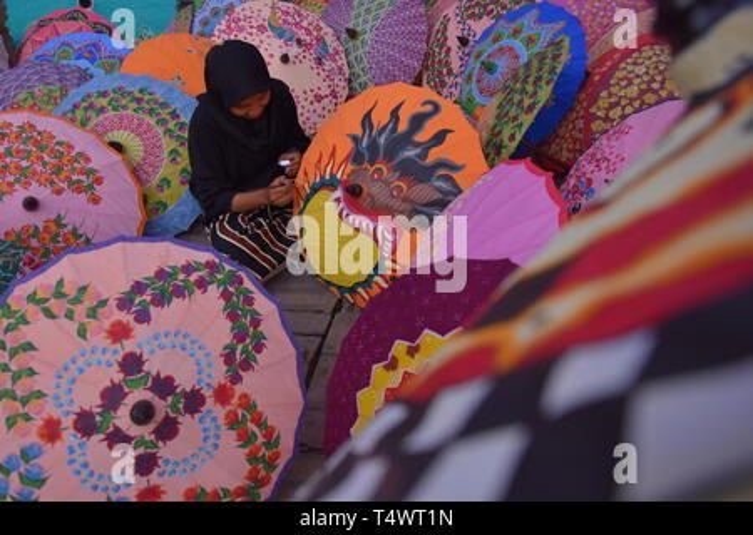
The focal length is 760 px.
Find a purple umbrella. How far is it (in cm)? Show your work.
Pixel: (399, 341)
Edges: (325, 450), (502, 259)
Apparent span = √((502 - 325)² + (450 - 259)²) = 260 px
Actual span ≈ 69.5 cm
Distance = focal length × actual span / apparent span = 760 × 69.5 / 260 = 203.2 cm
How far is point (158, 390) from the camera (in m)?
1.93
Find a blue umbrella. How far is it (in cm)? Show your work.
Pixel: (143, 139)
Edges: (106, 77), (191, 223)
Apparent span = √((191 - 106)² + (223 - 77)²) = 169 px
Actual span ≈ 72.7 cm
Distance = focal length × actual span / apparent span = 760 × 72.7 / 169 = 326.9 cm
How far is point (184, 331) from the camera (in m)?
2.00
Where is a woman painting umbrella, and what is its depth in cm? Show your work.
Pixel: (245, 157)
Edges: (236, 40), (260, 278)
Apparent span = √((260 - 236)² + (278 - 40)²) = 239 px
Actual span ≈ 93.8 cm
Distance = focal length × actual span / apparent span = 760 × 93.8 / 239 = 298.3 cm
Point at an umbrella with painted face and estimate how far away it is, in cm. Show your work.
Pixel: (380, 184)
Edges: (320, 278), (437, 96)
Apparent span = √((437 - 320)² + (278 - 96)²) = 216 px
Actual span ≈ 73.2 cm
Distance = focal length × actual span / apparent span = 760 × 73.2 / 216 = 257.6 cm
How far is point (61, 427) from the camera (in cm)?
191.9
